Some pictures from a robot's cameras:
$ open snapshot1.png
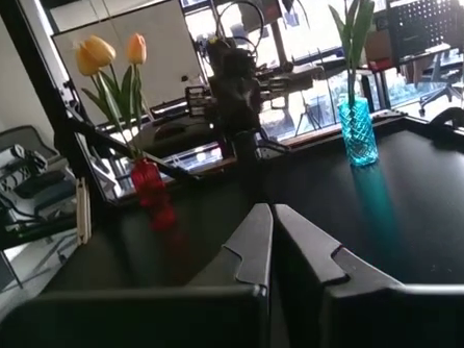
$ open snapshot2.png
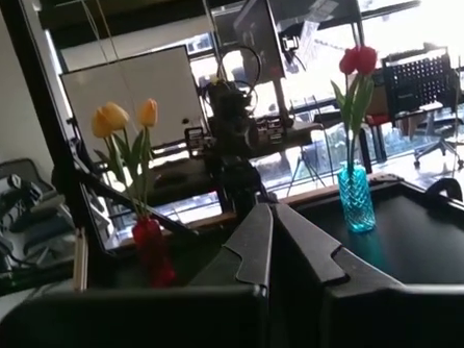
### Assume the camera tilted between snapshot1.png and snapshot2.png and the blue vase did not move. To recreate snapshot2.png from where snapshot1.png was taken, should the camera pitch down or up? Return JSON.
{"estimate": "up"}

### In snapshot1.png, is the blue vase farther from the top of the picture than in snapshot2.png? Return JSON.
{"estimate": "no"}

